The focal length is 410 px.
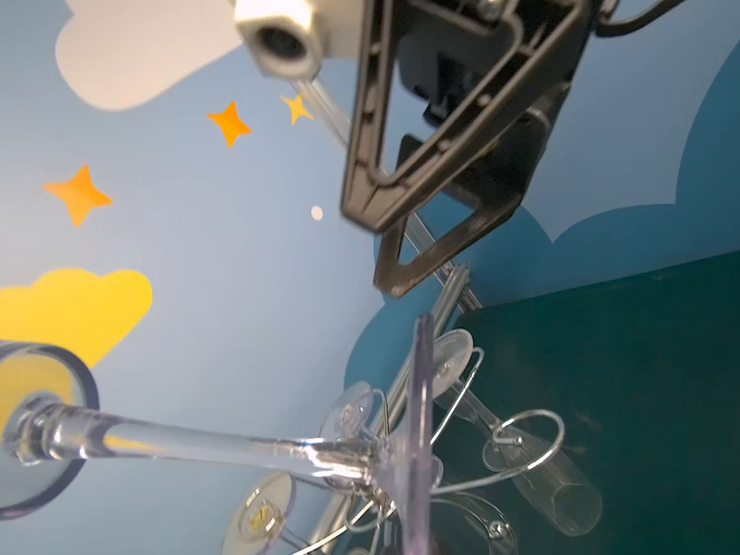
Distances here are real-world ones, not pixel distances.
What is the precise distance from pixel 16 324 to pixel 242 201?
1.080 feet

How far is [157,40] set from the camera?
697 millimetres

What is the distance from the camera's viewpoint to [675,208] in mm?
642

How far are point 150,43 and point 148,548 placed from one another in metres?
0.668

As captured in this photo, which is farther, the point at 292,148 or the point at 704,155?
the point at 292,148

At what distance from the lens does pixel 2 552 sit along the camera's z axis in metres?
0.459

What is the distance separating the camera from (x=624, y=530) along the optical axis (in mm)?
416

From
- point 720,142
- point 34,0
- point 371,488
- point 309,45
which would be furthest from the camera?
point 34,0

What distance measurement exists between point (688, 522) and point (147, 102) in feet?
2.810

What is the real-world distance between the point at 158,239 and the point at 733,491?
2.517ft

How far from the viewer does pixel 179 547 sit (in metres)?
0.556

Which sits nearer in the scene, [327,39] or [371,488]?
[371,488]

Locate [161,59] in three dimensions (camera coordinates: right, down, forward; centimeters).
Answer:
(-30.6, -29.9, 69.4)

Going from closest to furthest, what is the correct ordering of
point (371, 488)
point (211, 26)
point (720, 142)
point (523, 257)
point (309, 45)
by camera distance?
point (371, 488) → point (309, 45) → point (720, 142) → point (211, 26) → point (523, 257)

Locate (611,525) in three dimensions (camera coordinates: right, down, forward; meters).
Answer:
(0.284, 0.270, 0.430)

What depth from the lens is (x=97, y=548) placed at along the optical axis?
0.506 meters

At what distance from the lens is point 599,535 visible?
431 mm

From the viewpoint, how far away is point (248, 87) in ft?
2.544

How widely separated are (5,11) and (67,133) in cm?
14.0

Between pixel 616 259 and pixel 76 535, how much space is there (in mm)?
913

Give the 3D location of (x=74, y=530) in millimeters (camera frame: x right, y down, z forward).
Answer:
(-352, 283, 498)

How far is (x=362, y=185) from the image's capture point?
0.416 feet

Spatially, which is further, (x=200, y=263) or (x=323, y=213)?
(x=323, y=213)
